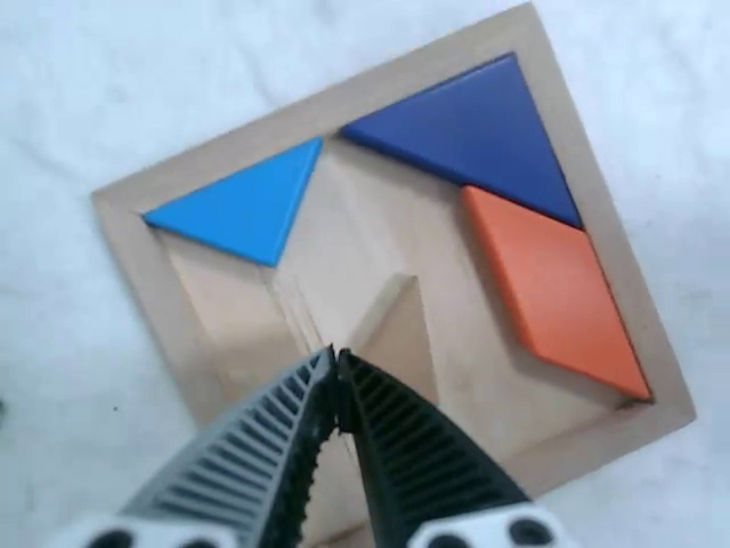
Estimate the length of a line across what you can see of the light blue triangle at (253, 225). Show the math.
Physical size ≈ 2.5 cm
Edges: (231, 175), (271, 266)
Size in the image = √((271 - 231)² + (266 - 175)²) = 99 px
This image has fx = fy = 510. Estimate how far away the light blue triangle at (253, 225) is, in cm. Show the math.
Depth = focal length × physical size / size in the image = 510 × 2.5 / 99 = 12.9 cm
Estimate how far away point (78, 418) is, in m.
0.138
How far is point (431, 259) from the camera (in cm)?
14.1
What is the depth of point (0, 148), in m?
0.134
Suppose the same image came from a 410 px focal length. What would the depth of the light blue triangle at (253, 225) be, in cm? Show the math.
Depth = focal length × physical size / size in the image = 410 × 2.5 / 99 = 10.4 cm
